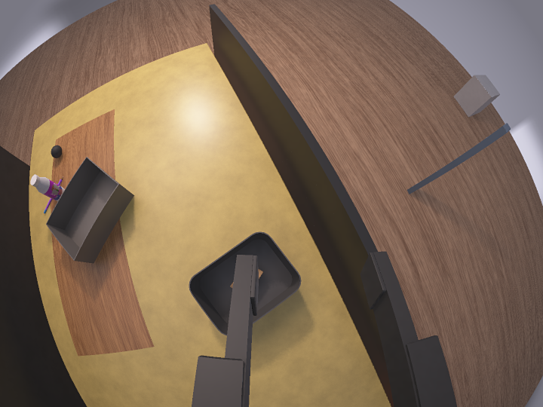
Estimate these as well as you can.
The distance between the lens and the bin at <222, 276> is 0.467 m.
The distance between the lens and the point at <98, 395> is 0.329 m.
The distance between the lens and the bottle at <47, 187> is 0.403 m.
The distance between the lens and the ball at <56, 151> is 0.482 m.
